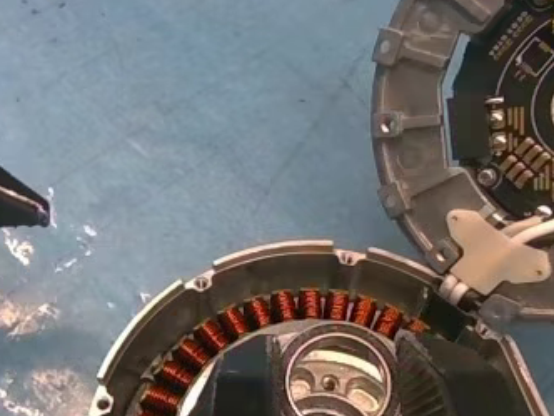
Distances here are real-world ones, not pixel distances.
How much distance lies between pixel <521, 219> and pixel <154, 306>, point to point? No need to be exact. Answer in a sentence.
They're about 81mm apart.
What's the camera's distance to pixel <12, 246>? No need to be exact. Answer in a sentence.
I'd say 193mm.
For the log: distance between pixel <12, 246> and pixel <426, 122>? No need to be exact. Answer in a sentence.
It's about 124mm.
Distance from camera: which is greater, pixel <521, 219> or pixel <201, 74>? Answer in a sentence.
The farther one is pixel <201, 74>.
